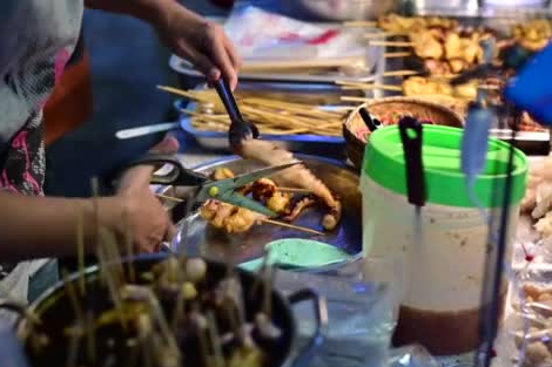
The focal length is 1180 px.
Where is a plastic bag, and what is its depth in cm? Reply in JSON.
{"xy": [290, 38], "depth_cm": 204.9}
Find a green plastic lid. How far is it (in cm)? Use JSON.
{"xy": [444, 167], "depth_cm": 118.6}
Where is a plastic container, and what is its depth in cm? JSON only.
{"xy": [433, 233], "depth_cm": 120.1}
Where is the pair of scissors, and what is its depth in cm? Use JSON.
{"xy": [209, 183], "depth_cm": 138.3}
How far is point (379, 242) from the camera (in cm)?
123.8
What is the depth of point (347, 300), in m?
1.185
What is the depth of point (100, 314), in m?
1.042
